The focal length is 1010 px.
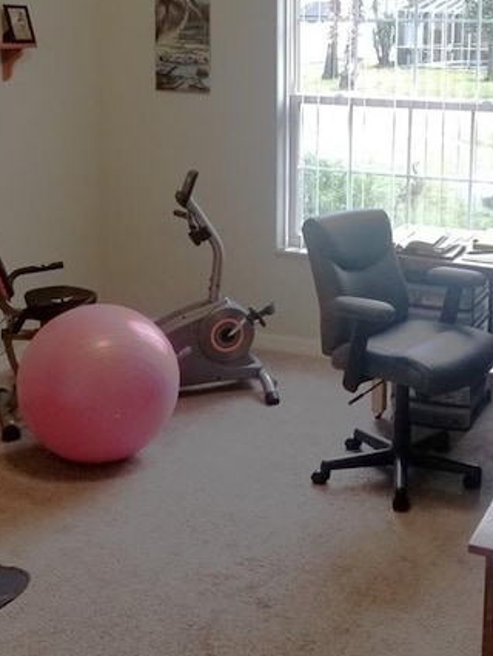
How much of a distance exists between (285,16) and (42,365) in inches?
82.1

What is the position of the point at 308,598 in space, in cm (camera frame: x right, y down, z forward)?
(18, 76, 296)

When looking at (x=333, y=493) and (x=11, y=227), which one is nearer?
(x=333, y=493)

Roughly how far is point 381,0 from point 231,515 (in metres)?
2.39

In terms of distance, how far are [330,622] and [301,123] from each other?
2.62 meters

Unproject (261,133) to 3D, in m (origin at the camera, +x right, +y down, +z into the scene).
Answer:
(0.07, -0.94, 4.79)

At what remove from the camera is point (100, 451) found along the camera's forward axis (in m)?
3.66

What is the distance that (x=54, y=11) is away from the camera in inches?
188

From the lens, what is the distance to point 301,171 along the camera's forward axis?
15.9ft

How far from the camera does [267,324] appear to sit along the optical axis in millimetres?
5030

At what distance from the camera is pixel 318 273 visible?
356cm

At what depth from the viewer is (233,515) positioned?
3439mm

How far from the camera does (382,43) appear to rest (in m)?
4.47

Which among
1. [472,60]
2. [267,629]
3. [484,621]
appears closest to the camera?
[484,621]

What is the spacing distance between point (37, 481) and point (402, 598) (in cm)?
142

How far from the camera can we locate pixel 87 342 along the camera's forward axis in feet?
11.7

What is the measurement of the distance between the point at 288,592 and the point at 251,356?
172 cm

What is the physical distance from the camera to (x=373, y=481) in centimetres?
365

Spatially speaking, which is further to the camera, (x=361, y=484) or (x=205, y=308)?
(x=205, y=308)

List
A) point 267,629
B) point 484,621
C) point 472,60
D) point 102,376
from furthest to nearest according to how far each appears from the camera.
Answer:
point 472,60 → point 102,376 → point 267,629 → point 484,621

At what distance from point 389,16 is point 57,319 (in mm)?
2022

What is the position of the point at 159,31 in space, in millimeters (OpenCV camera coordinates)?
(-433, -1460, 4893)

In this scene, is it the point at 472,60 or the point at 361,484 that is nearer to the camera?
the point at 361,484
